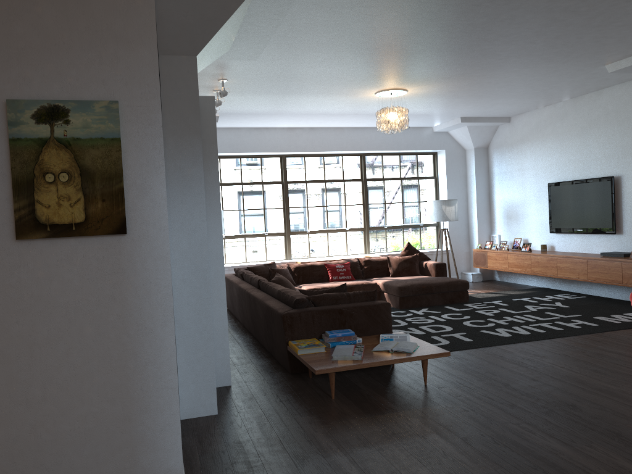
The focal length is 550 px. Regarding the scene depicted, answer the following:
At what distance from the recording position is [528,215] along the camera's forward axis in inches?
374

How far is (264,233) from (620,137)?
229 inches

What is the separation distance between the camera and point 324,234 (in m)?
10.3

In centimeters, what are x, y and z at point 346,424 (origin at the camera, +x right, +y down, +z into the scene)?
(20, 123, 360)

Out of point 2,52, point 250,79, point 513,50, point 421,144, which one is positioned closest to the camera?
point 2,52

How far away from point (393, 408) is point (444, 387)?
23.8 inches

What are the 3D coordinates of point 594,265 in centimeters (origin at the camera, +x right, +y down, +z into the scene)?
(384, 40, 756)

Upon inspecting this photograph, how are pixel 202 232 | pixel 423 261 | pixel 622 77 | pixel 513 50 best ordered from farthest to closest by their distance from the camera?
1. pixel 423 261
2. pixel 622 77
3. pixel 513 50
4. pixel 202 232

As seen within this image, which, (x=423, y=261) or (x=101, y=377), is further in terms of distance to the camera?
(x=423, y=261)

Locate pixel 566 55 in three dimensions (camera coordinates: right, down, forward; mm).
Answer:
(2728, -1975, 5967)

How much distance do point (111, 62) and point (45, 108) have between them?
36 cm

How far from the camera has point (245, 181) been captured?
985 centimetres

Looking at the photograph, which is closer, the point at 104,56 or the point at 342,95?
the point at 104,56

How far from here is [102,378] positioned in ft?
8.17

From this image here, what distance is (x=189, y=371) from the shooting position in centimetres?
386

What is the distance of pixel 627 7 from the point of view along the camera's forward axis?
15.1 ft

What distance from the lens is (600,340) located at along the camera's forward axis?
5.46 meters

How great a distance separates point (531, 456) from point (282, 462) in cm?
137

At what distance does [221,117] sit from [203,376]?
5401 mm

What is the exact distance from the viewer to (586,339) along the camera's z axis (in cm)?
552

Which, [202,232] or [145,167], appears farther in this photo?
[202,232]

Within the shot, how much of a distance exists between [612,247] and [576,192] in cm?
100

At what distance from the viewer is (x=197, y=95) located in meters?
3.84
